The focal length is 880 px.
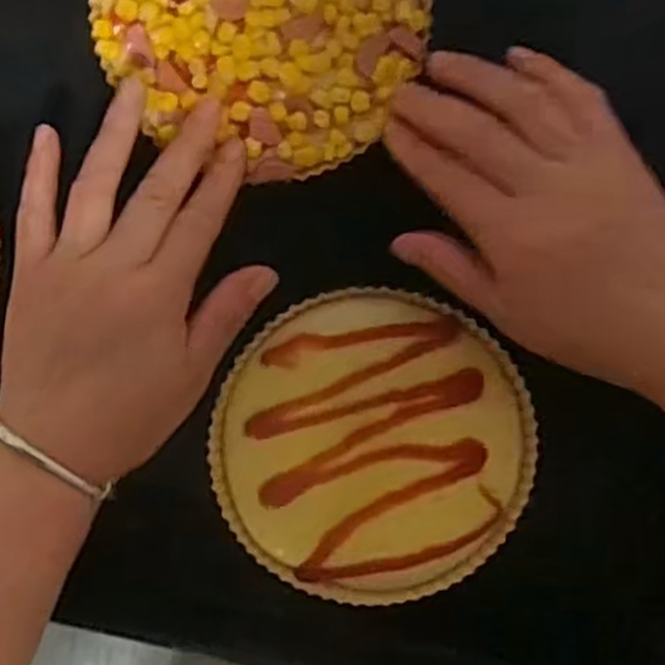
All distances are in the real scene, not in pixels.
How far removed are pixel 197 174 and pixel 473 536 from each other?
213 millimetres

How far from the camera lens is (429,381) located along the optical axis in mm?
419

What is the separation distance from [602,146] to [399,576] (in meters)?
0.218

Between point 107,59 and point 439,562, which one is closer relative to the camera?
point 107,59

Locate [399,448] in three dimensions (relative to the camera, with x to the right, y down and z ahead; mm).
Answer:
(31, 55, 423)

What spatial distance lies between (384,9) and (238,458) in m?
0.216

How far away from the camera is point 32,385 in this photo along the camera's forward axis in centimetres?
35.1

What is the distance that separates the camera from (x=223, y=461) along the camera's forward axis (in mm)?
423

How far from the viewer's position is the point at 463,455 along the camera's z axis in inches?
16.50

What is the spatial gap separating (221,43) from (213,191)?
0.224 ft

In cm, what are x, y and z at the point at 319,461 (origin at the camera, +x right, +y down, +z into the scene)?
(-0.6, 6.2, 42.5)

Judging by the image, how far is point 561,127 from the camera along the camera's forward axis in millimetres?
350

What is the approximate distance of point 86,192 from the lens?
0.359 m

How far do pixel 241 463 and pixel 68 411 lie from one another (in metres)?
0.103

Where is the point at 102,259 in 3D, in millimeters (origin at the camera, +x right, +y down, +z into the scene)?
(-94, -30, 355)

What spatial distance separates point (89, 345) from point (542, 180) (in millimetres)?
190

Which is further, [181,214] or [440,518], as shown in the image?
[440,518]

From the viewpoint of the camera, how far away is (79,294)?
13.87 inches

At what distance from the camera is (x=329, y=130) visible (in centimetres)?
39.5

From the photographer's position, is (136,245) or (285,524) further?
(285,524)

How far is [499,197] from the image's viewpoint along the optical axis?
35.3 centimetres
